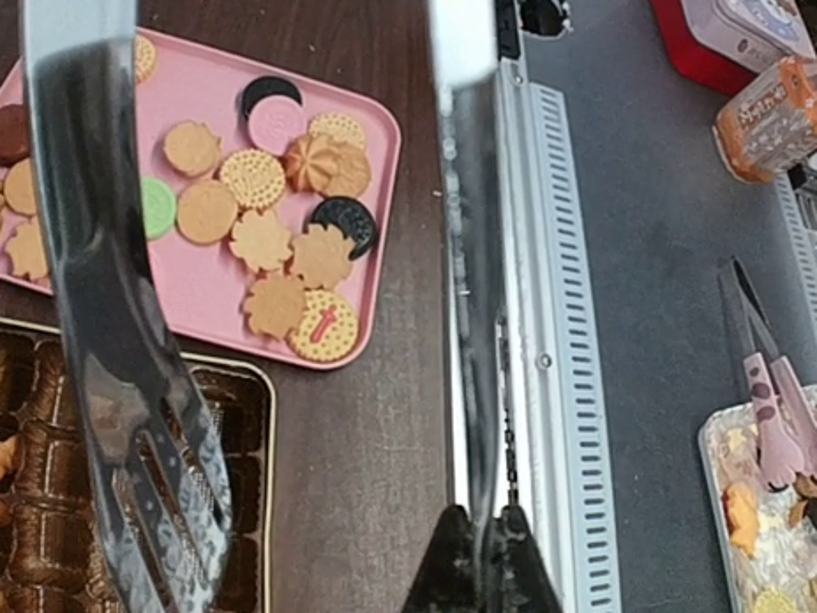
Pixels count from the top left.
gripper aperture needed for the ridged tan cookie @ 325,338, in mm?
36
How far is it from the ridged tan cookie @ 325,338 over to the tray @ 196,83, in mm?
217
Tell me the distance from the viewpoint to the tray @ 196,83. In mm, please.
408
